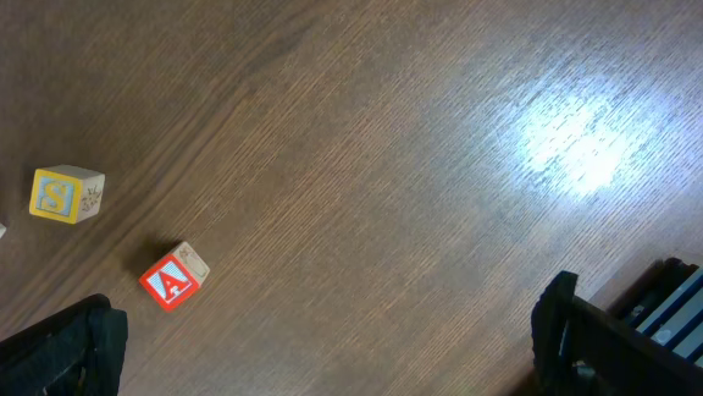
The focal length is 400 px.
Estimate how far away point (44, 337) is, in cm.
6.8
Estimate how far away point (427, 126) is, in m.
0.285
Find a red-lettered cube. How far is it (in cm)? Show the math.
Pixel: (172, 280)
Edges: (154, 296), (199, 257)
Size in the image = sqrt((199 - 154)^2 + (296 - 257)^2) = 60 px
Actual size: about 3.9 cm
Distance from the camera = focal length * actual size / size in the image = 400 * 3.9 / 60 = 26.0 cm
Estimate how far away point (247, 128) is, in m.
0.281
